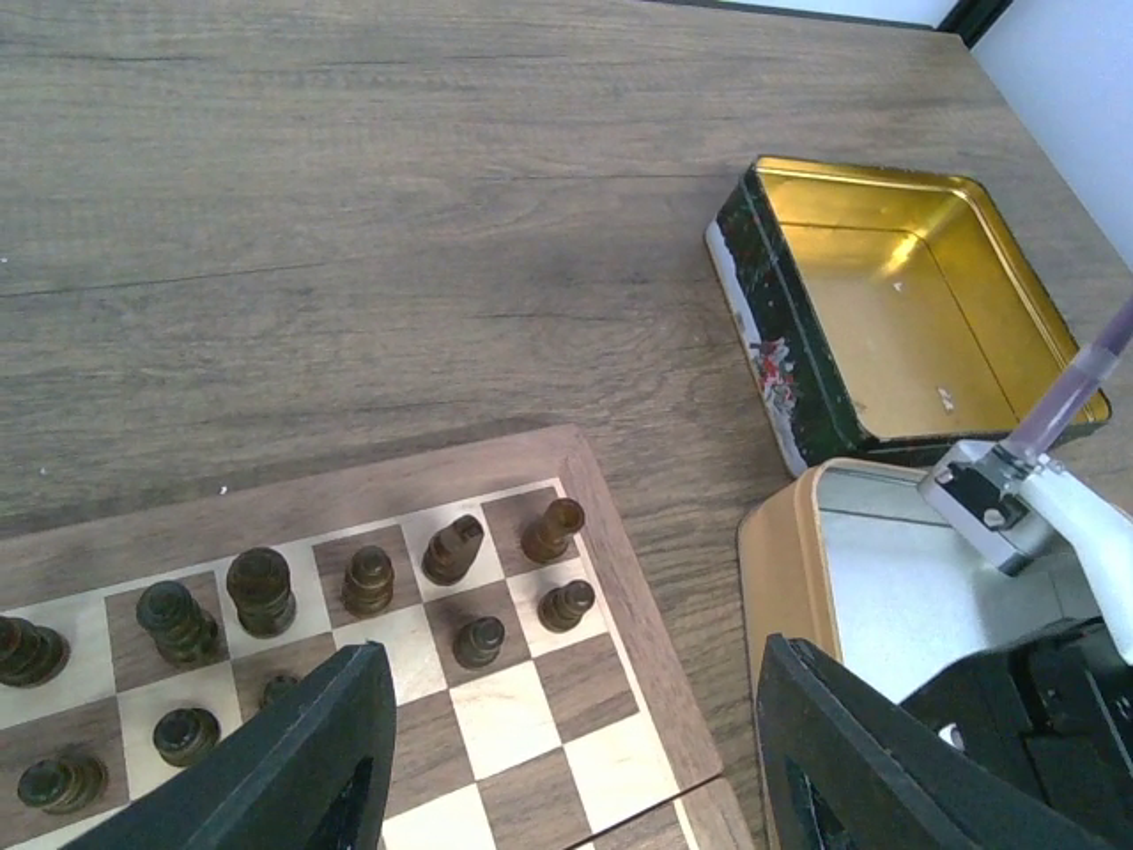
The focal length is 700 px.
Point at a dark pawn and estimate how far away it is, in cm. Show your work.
Location: (261, 594)
Endpoints: (233, 598), (288, 587)
Apparent size = √((288 - 233)² + (598 - 587)²) = 56 px
Actual size ≈ 1.4 cm
Distance = focal length × actual size / apparent size = 700 × 1.4 / 56 = 17.5 cm
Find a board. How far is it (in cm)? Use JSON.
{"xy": [544, 748], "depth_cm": 22.9}
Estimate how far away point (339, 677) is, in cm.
7.9
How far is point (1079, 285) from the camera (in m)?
0.501
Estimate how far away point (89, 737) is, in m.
0.194
